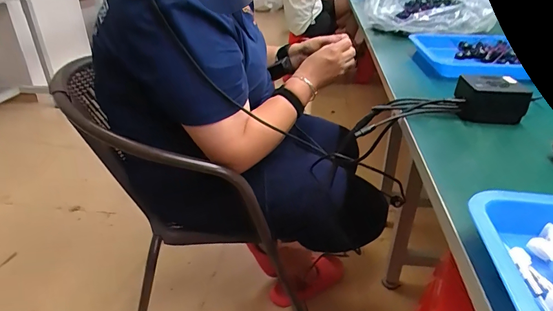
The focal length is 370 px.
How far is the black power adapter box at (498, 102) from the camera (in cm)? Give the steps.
Opposite edges: (454, 95), (531, 99)
Actual span ≈ 11.3 cm
Span in pixels = √((531 − 454)² + (99 − 95)²) = 77 px
Distance = focal length × actual span ÷ span in pixels = 370 × 11.3 ÷ 77 = 54.3 cm
